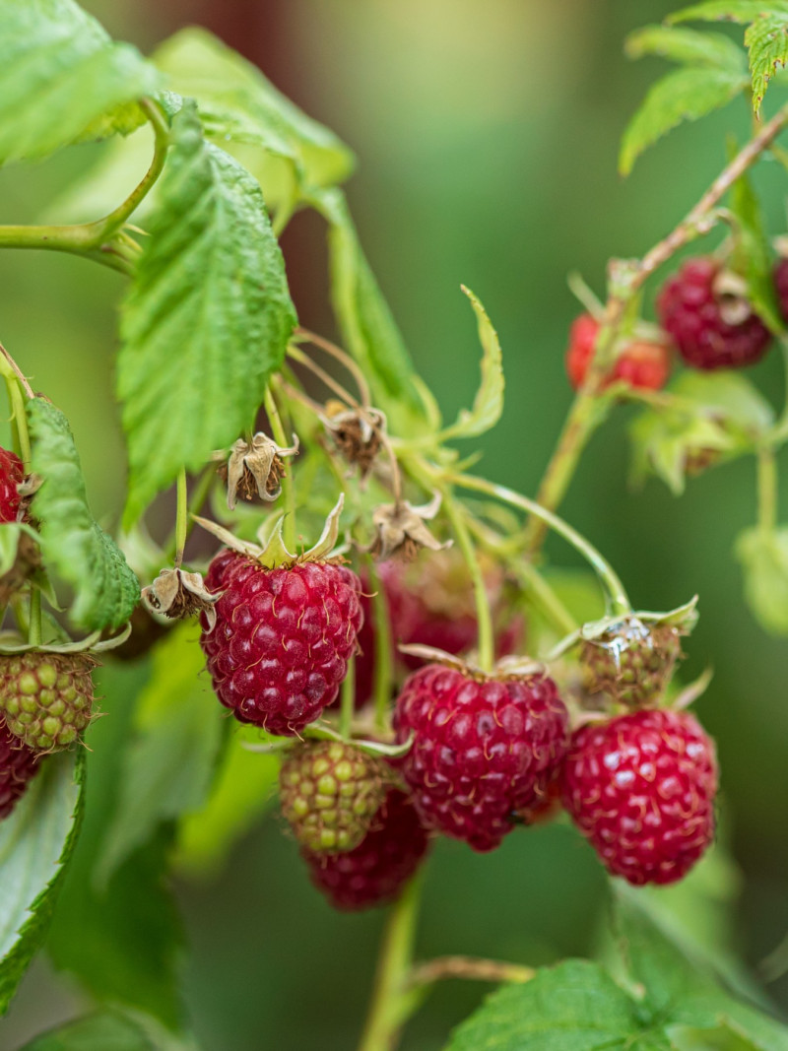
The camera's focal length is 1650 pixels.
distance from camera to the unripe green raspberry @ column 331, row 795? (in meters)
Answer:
0.199
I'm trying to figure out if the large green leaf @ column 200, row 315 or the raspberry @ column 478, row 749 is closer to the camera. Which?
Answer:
large green leaf
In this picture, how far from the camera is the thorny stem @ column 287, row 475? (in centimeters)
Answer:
18.7
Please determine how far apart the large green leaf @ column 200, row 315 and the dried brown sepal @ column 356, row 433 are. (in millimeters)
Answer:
47
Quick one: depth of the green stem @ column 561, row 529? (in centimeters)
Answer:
21.2
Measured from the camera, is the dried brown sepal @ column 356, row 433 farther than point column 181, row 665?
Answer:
no
